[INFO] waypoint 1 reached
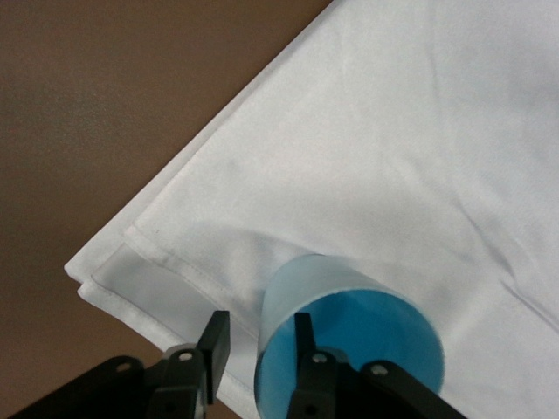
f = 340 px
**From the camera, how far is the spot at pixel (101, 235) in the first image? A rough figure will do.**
192 mm

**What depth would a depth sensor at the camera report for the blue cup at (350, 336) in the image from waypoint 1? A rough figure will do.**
197 mm

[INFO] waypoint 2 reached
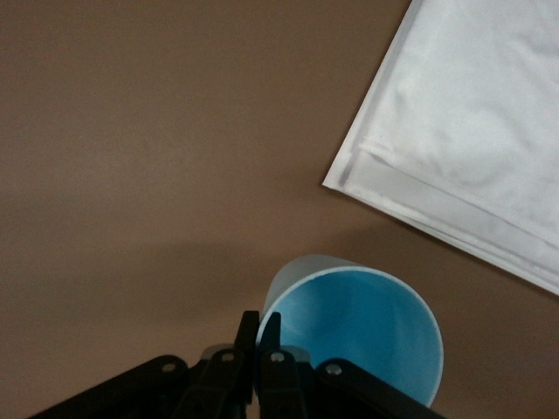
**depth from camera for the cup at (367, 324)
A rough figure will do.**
195 mm

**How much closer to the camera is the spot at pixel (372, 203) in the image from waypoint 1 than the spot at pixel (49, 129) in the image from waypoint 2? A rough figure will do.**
78 mm

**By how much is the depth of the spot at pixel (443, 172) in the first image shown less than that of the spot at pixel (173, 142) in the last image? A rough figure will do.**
80 mm

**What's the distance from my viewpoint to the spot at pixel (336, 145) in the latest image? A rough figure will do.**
299 mm

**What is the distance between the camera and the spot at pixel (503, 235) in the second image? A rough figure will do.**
310 mm

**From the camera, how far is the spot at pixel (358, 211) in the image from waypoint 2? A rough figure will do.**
307 mm

